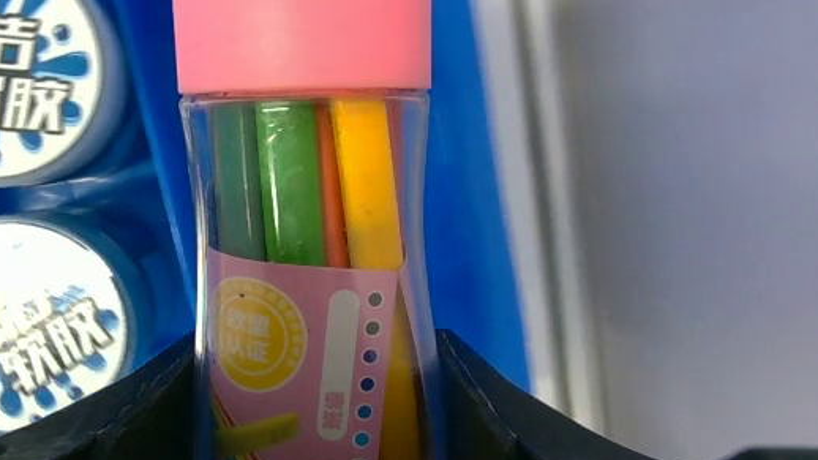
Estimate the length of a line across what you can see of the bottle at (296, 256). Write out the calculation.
Physical size ≈ 3.8 cm
Edge pixels: (201, 259), (422, 254)
Size in pixels = √((422 − 201)² + (259 − 254)²) = 221 px
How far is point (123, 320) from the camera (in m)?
0.17
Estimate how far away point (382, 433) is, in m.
0.11
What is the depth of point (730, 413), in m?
0.23
